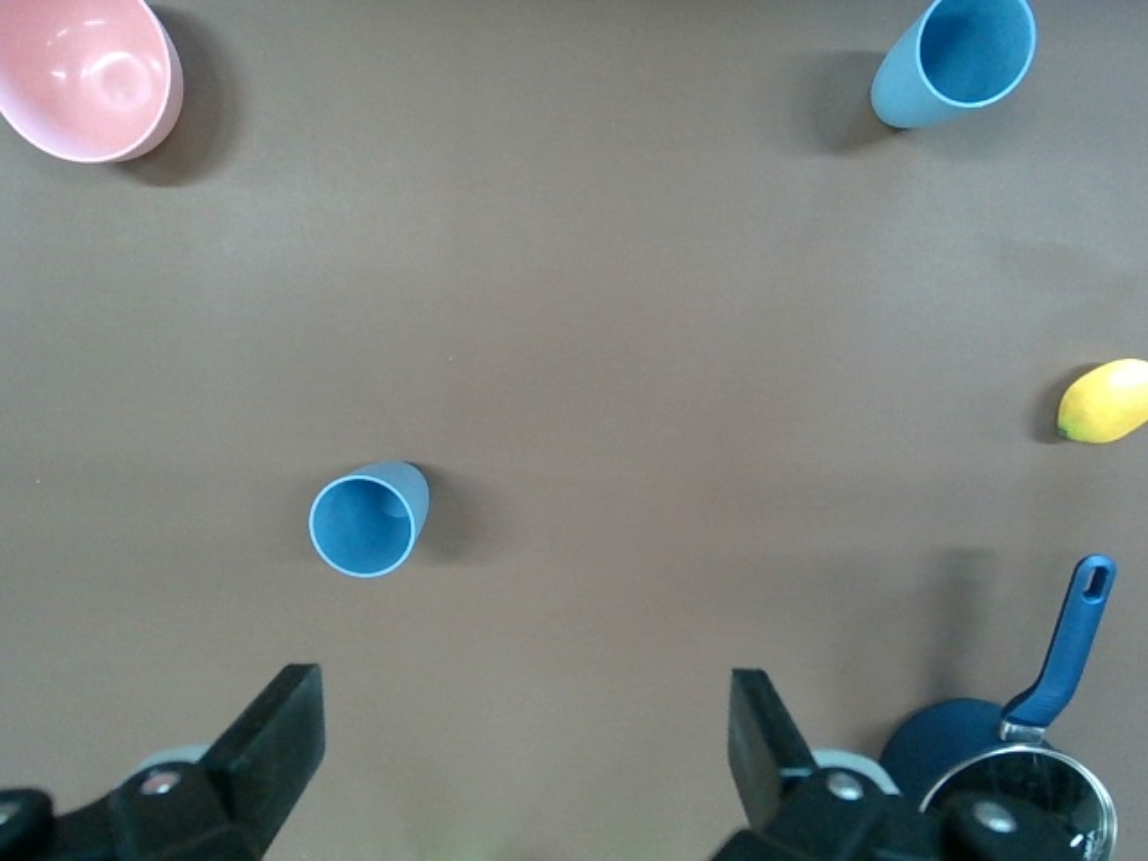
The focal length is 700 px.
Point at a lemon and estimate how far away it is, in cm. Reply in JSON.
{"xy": [1102, 402], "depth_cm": 56.1}
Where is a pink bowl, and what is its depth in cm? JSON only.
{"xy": [88, 72], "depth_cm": 54.1}
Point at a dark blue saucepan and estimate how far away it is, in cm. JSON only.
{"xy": [1003, 781], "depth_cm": 58.5}
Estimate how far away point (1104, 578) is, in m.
0.528
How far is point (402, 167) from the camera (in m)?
0.567
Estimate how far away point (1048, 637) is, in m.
0.642
